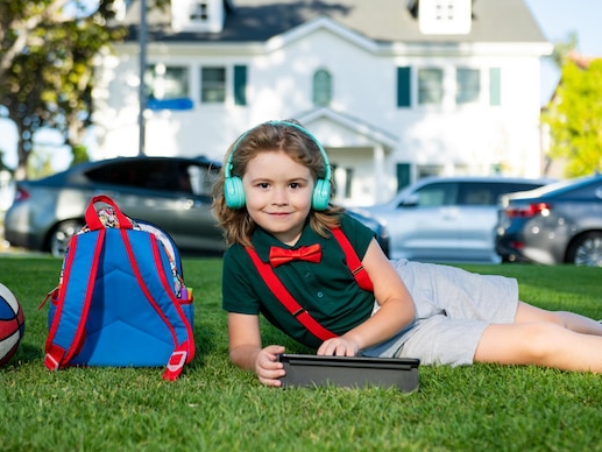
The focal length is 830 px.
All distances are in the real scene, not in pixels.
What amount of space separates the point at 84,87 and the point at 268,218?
2609cm

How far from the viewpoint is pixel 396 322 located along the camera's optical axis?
11.3 ft

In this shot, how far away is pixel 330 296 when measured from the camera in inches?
141

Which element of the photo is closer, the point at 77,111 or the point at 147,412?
the point at 147,412

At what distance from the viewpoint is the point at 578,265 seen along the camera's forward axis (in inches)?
468

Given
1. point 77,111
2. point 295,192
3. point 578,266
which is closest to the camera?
point 295,192

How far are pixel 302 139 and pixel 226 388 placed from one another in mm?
1064

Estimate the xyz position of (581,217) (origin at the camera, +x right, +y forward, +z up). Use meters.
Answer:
(4.07, 12.02, 0.13)

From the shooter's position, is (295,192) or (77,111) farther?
(77,111)

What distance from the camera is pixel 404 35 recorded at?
2727cm

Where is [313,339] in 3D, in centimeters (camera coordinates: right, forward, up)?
(6, 369, -50)

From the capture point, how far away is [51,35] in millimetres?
24045

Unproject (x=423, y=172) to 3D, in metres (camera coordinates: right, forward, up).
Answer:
(3.92, 26.60, 1.70)

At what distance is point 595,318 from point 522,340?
7.25 ft

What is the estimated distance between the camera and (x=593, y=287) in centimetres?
804

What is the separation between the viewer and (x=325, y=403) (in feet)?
9.52

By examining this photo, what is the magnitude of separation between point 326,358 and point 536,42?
24.8 meters

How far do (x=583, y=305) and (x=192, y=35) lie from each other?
2240 centimetres

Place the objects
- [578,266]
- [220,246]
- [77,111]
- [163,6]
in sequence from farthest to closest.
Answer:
1. [77,111]
2. [163,6]
3. [220,246]
4. [578,266]

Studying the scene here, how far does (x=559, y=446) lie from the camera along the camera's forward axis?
2.40 metres

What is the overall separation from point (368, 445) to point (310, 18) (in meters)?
27.7

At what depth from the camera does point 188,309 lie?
3836mm

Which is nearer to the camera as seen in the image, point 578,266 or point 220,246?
point 578,266
